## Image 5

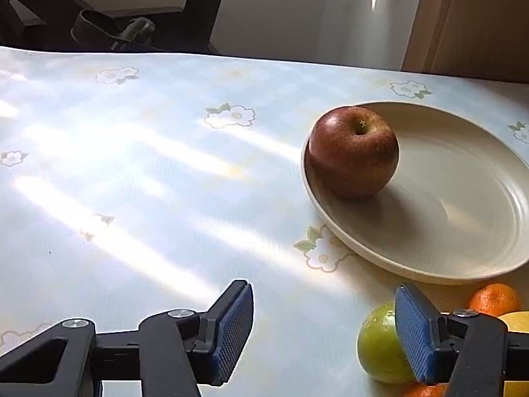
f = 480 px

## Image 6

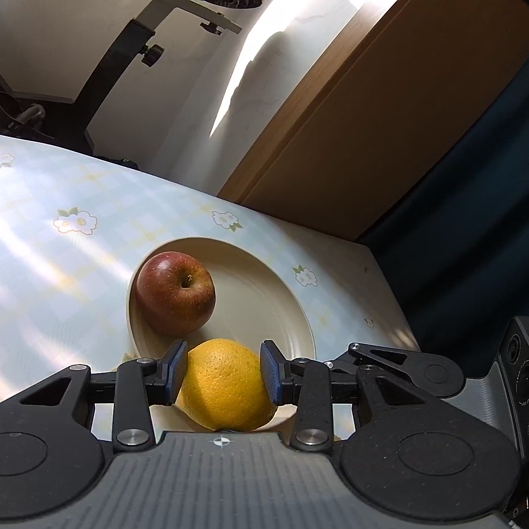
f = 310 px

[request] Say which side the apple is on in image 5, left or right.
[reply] right
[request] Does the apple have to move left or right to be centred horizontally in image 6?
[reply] right
